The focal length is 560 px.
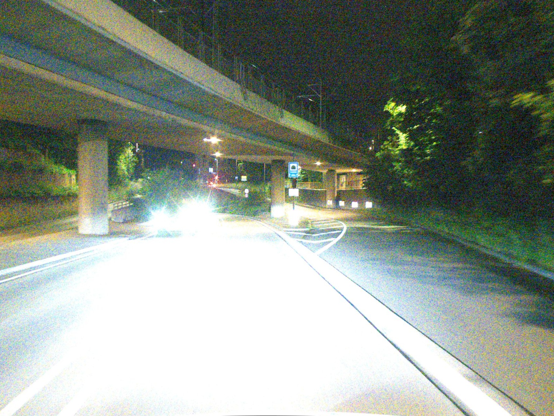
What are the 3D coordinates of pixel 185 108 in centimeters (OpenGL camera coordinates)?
(-433, 451, -2641)

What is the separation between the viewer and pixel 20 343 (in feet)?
19.9

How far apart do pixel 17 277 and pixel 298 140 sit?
3381 cm

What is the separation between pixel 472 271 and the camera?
12656mm

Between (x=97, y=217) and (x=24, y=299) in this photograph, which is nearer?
(x=24, y=299)

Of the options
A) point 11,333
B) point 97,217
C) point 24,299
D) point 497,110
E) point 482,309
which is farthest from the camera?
point 97,217

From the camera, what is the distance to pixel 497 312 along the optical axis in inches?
314

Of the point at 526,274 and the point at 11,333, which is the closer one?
the point at 11,333

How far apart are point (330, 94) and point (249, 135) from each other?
3148 centimetres

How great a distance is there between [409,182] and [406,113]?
7336 mm

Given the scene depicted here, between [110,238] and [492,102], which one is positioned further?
[110,238]

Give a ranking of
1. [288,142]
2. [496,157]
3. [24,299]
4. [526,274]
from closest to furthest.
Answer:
[24,299], [526,274], [496,157], [288,142]

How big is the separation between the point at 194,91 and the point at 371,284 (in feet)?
51.9

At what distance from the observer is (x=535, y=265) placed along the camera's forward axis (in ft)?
42.6

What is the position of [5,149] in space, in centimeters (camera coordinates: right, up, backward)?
(-2027, 411, -4127)

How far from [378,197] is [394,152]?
1684 centimetres

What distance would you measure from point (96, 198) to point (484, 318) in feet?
69.8

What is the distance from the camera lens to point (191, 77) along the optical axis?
2170 centimetres

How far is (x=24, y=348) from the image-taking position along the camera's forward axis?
5.95m

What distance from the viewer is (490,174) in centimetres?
1610

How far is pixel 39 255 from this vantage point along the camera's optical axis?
1542cm

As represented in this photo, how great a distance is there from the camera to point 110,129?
29043mm

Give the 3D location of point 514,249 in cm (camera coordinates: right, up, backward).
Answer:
(637, -106, -1514)
